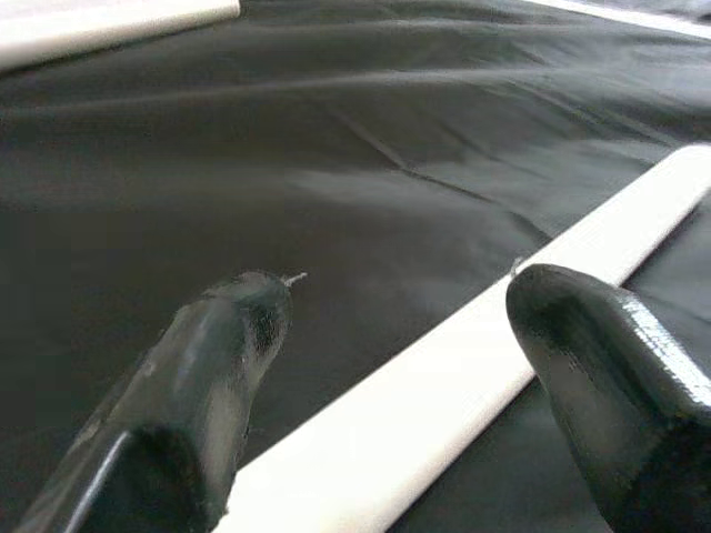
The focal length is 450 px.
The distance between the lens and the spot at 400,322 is 190 millimetres.
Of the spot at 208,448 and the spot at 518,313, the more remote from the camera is the spot at 518,313.
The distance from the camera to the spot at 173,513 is 62 millimetres.
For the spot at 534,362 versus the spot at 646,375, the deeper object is the spot at 534,362.
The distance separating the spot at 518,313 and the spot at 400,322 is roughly 93 millimetres.
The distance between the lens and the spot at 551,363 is 87 millimetres.
